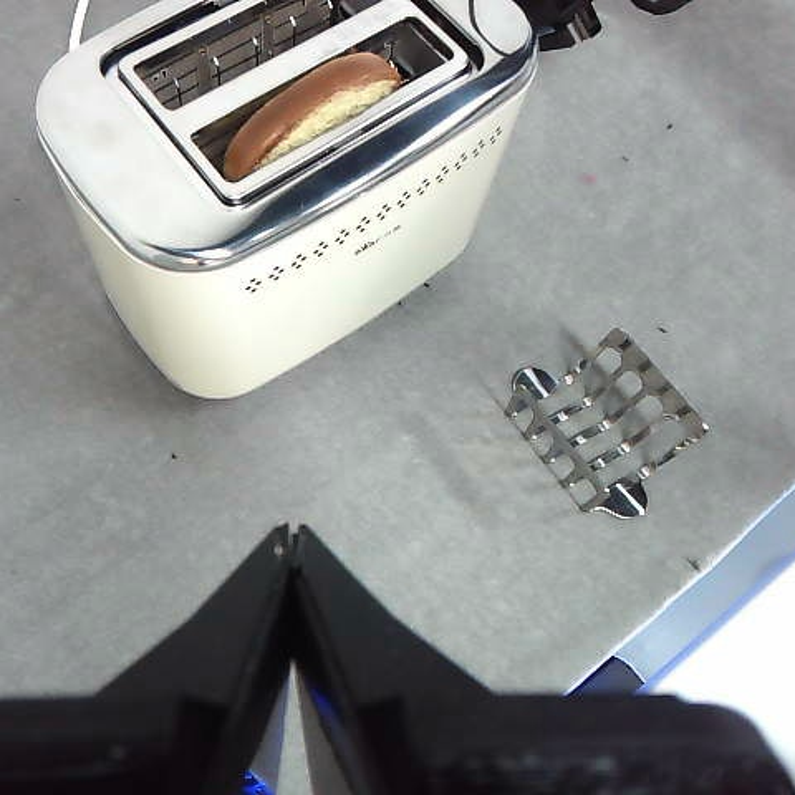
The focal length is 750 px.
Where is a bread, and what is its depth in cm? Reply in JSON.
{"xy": [335, 91], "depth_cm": 36.9}
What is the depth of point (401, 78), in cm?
39.7
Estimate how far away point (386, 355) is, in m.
0.520
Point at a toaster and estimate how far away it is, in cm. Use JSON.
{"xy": [239, 277], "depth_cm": 35.9}
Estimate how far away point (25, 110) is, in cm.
60.1
